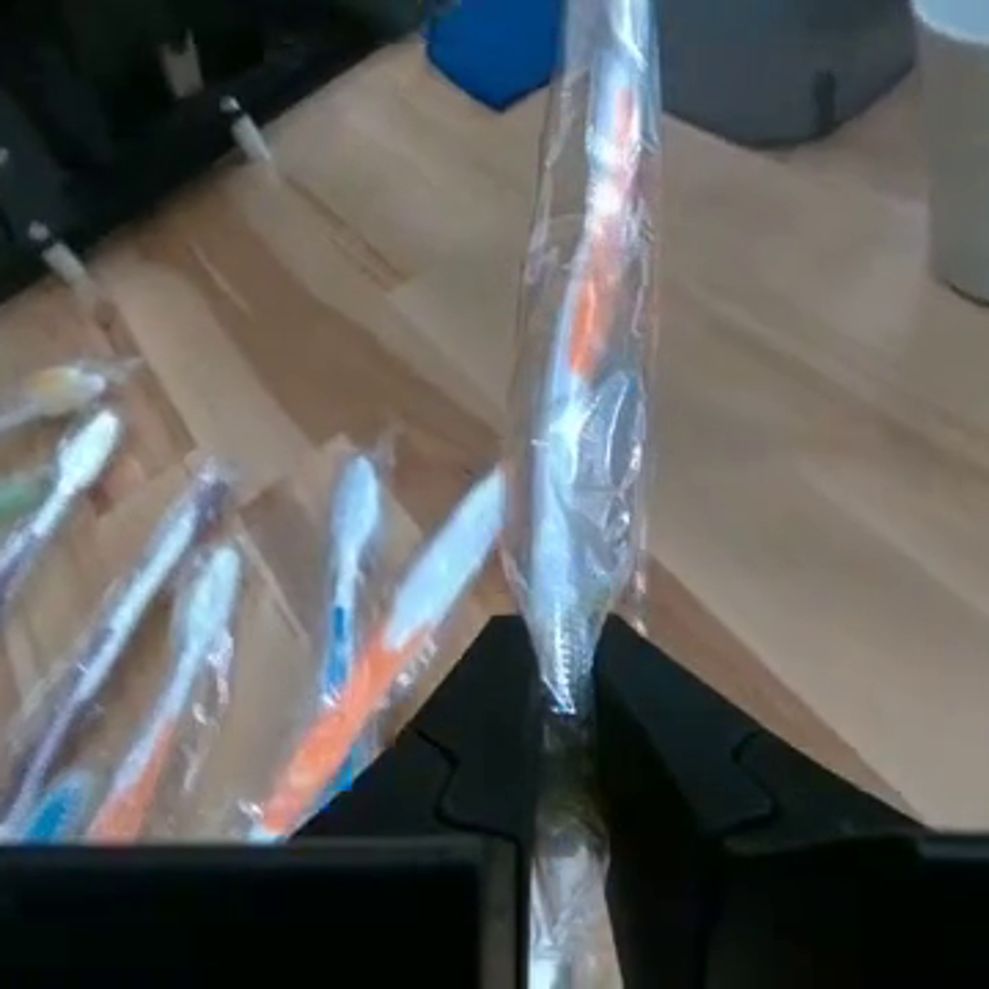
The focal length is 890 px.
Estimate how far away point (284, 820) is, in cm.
20.5
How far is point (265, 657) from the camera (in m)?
0.254
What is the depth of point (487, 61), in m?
0.407
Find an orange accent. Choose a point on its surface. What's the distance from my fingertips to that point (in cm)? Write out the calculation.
Where the fingertips would meet: pixel (564, 646), depth: about 10.9 cm
Orange accent: pixel (342, 723), depth: about 21.8 cm
Forward = object depth - fingertip depth = 21.8 - 10.9 = 10.9 cm
Right of the fingertips: about -4.4 cm
Down from the fingertips: about 3.8 cm
Distance = sqrt(forward^2 + right^2 + down^2) = sqrt(10.9^2 + (-4.4)^2 + 3.8^2) = 12.4 cm
